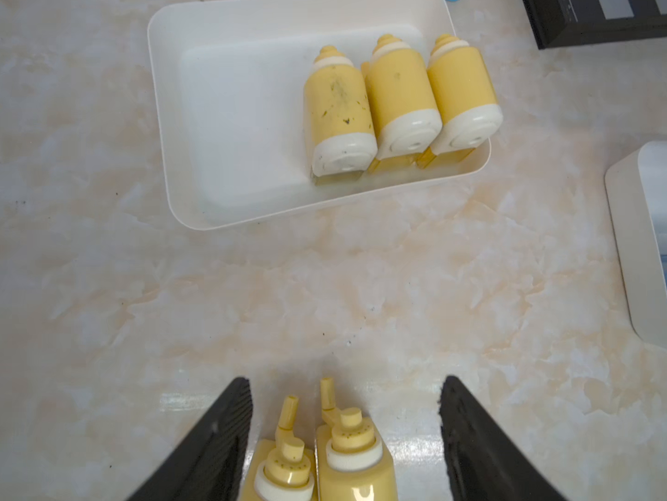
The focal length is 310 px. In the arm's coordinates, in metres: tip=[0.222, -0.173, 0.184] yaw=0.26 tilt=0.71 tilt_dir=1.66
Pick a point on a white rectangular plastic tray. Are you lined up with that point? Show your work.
White rectangular plastic tray: at (233, 51)
Where the gripper would land if it went straight down: (318, 333)
Offset right in the picture ~ -0.087 m
Offset up in the picture ~ 0.248 m
Picture right, in the arm's axes = (cos(yaw), sin(yaw)) = (cos(0.26), sin(0.26)) = (0.966, 0.257)
Picture up, in the arm's axes = (-sin(yaw), cos(yaw)) = (-0.257, 0.966)
Move = offset right * picture right + offset up * picture up = -0.087 * (0.966, 0.257) + 0.248 * (-0.257, 0.966) = (-0.148, 0.217) m
New position = tip + move = (0.222, -0.173) + (-0.148, 0.217) = (0.074, 0.044) m
Distance to move = sqrt((-0.148)**2 + 0.217**2) = 0.263 m
Lined up (within 0.02 m)? 0.263 >= 0.02, so no
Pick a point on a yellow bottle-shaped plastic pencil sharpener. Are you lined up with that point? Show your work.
Yellow bottle-shaped plastic pencil sharpener: at (458, 69)
Where the gripper would land if it went straight down: (318, 333)
Offset right in the picture ~ 0.096 m
Offset up in the picture ~ 0.181 m
Picture right, in the arm's axes = (cos(yaw), sin(yaw)) = (cos(0.26), sin(0.26)) = (0.966, 0.257)
Picture up, in the arm's axes = (-sin(yaw), cos(yaw)) = (-0.257, 0.966)
Move = offset right * picture right + offset up * picture up = 0.096 * (0.966, 0.257) + 0.181 * (-0.257, 0.966) = (0.046, 0.200) m
New position = tip + move = (0.222, -0.173) + (0.046, 0.200) = (0.268, 0.027) m
Distance to move = sqrt(0.046**2 + 0.200**2) = 0.205 m
Lined up (within 0.02 m)? 0.205 >= 0.02, so no
